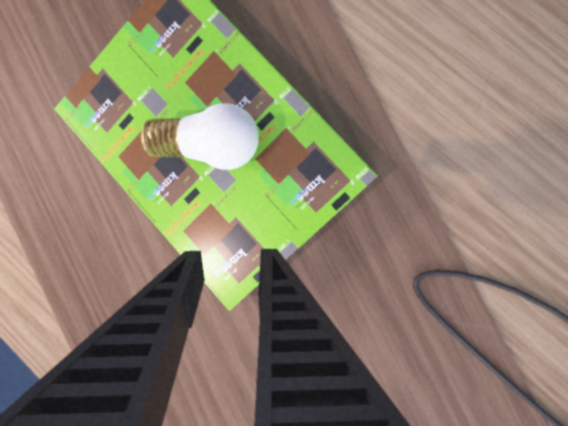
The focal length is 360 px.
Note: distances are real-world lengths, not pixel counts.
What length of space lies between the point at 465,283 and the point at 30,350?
1.232ft

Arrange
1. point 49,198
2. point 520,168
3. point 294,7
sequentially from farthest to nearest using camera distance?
point 49,198 > point 294,7 > point 520,168

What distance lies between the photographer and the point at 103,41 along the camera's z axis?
29.5 centimetres

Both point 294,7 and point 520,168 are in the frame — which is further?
point 294,7

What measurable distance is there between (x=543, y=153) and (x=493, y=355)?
14.3 cm

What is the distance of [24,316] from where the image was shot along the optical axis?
1.075 ft

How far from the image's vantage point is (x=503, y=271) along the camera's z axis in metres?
0.250

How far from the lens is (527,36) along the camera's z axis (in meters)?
0.239

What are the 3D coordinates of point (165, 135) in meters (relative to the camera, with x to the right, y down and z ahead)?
(-0.075, -0.049, 0.226)

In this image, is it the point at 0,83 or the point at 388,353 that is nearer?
the point at 388,353

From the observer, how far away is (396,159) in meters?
0.257

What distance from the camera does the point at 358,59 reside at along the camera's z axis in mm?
260

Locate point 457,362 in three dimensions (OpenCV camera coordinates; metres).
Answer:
(0.124, 0.107, 0.257)

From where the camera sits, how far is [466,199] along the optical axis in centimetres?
25.2

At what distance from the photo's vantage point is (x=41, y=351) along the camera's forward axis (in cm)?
32.6

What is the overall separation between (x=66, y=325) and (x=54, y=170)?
137 millimetres

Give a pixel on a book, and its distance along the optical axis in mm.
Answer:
(195, 195), 260 mm

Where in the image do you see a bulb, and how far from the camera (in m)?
(204, 137), 0.214 m

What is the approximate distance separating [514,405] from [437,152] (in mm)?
185
